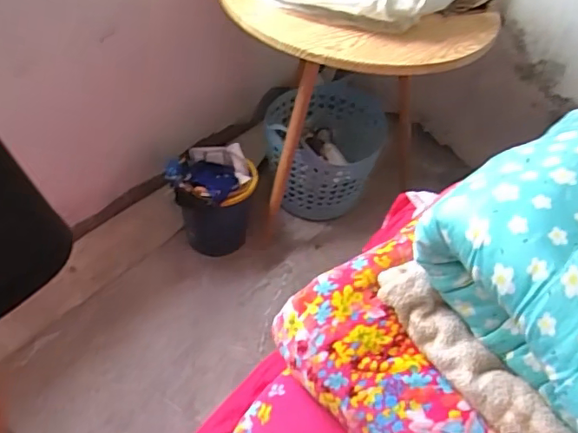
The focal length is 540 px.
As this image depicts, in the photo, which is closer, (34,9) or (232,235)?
(34,9)

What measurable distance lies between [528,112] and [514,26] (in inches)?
11.94

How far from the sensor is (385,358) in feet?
2.325

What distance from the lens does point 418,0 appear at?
106.5 centimetres

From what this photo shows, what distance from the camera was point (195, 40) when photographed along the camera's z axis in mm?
1379

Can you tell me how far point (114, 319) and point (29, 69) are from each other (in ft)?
2.189

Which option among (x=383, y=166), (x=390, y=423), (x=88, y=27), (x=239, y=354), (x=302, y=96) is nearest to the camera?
(x=390, y=423)

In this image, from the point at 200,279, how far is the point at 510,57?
3.666ft

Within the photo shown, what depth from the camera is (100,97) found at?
4.438 feet

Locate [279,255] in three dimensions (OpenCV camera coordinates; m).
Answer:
(-0.027, 0.114, 1.588)

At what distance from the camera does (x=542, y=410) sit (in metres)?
0.615

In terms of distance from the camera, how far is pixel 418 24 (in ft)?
3.754

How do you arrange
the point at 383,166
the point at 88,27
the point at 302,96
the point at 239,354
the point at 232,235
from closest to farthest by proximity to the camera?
the point at 88,27
the point at 302,96
the point at 239,354
the point at 232,235
the point at 383,166

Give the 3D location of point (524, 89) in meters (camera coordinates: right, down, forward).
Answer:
(0.718, -0.387, 1.623)

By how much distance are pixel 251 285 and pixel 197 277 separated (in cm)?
16.0

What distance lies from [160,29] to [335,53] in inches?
18.87

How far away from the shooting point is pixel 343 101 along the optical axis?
1.673m

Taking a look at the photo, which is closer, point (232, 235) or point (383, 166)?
point (232, 235)

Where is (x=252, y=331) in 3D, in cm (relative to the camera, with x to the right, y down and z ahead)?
(-9.7, 30.6, 145.4)

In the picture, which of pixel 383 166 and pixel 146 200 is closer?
pixel 146 200

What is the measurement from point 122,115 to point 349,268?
0.930 metres

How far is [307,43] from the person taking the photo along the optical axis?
3.474 feet

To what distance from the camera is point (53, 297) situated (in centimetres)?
141.8
